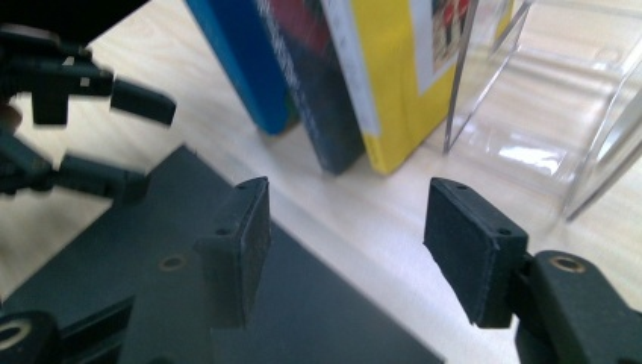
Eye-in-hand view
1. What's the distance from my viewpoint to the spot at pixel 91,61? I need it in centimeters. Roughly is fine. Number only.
22
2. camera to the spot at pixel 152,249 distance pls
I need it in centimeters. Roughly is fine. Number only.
20
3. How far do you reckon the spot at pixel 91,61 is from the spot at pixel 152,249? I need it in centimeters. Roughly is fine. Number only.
13
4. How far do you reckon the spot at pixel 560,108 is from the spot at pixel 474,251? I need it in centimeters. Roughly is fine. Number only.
22
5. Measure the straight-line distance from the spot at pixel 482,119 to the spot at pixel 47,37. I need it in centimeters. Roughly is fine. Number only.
29
